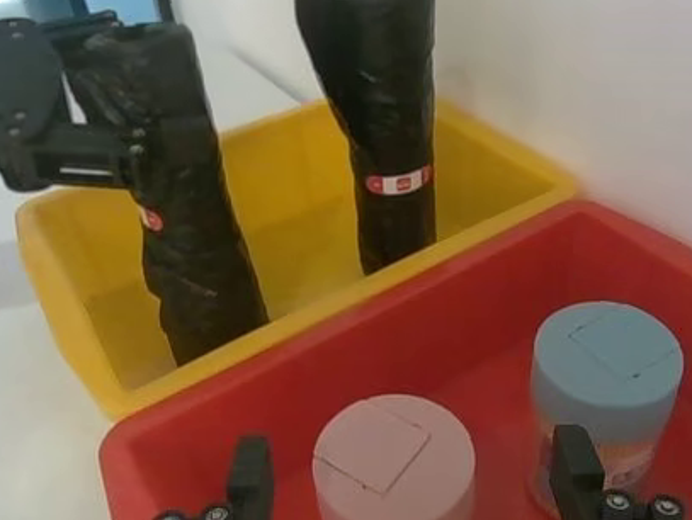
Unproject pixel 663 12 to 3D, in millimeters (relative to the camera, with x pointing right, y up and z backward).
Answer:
(124, 97, -261)

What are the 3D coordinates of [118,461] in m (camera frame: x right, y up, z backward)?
(-0.076, -0.068, -0.224)

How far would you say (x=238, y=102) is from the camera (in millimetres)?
596

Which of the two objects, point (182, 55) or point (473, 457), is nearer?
point (473, 457)

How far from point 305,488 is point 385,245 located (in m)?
0.131

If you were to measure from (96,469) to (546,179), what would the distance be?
0.258 meters

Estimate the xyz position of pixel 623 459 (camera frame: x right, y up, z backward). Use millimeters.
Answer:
(94, -68, -219)

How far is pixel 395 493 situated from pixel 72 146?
17.1cm

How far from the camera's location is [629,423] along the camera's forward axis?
20.6cm

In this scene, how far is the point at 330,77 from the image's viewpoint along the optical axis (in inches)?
11.57

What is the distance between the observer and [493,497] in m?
0.268

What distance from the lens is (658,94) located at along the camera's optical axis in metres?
0.278

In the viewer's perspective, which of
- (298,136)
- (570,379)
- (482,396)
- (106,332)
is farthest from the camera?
(298,136)

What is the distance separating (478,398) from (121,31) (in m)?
0.214

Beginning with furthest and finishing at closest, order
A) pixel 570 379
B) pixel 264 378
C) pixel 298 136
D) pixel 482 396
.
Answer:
pixel 298 136
pixel 482 396
pixel 264 378
pixel 570 379

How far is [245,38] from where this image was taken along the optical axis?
66.2 centimetres

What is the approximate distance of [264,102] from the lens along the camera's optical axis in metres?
0.582

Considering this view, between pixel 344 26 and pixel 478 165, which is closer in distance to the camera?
pixel 344 26

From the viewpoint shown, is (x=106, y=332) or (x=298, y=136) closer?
(x=106, y=332)

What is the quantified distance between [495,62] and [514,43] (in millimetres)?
19

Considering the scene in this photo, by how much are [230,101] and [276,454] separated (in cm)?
40.3

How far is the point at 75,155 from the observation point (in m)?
0.254

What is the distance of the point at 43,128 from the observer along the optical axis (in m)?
0.251
